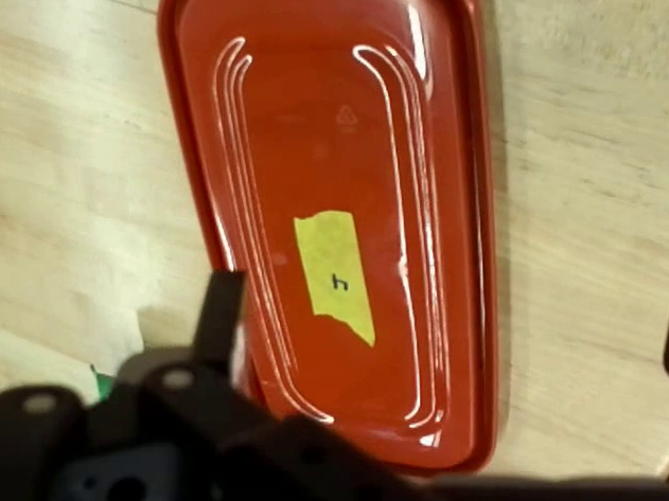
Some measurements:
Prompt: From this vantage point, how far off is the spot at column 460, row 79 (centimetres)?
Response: 24.0 cm

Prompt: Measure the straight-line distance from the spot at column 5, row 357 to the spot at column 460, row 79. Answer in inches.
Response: 13.0 in

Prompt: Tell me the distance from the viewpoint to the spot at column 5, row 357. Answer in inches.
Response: 17.6 in

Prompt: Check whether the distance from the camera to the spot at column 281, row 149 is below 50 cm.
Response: Yep

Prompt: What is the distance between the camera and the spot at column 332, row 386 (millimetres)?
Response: 329 mm

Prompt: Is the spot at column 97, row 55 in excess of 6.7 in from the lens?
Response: Yep

